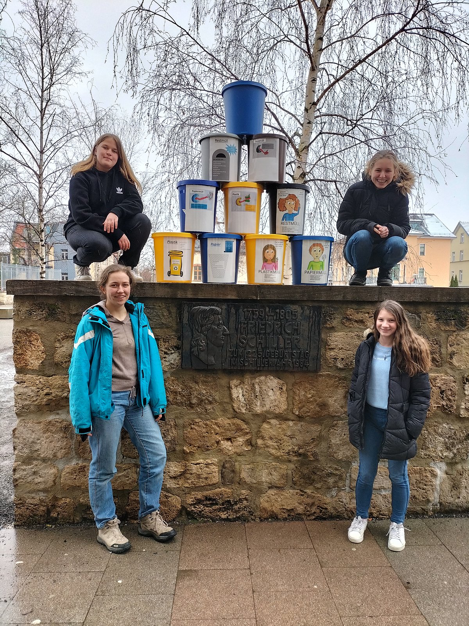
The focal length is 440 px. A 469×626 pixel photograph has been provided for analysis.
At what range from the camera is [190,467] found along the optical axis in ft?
9.57

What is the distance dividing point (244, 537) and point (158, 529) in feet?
1.74

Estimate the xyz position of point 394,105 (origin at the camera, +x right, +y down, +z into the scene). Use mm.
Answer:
(2387, -3093, 6570)

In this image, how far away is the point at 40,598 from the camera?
2.15 m

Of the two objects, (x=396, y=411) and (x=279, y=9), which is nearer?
(x=396, y=411)

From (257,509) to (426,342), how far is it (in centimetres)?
156

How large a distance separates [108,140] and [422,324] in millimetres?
2416

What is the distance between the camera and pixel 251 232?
9.88ft

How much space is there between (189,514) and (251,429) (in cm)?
70

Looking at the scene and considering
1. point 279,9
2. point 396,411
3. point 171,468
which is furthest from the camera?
point 279,9

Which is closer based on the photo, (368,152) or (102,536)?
(102,536)

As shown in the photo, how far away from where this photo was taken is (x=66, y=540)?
2.68 m

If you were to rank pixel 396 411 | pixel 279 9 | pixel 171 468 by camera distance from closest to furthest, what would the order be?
pixel 396 411 < pixel 171 468 < pixel 279 9

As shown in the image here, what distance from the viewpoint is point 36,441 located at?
112 inches

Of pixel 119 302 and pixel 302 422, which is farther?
pixel 302 422

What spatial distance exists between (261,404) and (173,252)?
1153 millimetres

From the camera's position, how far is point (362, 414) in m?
2.56

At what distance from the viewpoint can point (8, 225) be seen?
1691cm

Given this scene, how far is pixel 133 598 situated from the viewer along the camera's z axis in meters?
2.16

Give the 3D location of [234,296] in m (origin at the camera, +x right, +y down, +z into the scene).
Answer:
(0.00, -0.11, 2.82)

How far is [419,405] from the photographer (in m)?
2.50

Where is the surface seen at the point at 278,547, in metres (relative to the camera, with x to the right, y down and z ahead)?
(0.27, 1.40, 2.64)

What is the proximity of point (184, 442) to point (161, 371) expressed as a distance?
0.60m
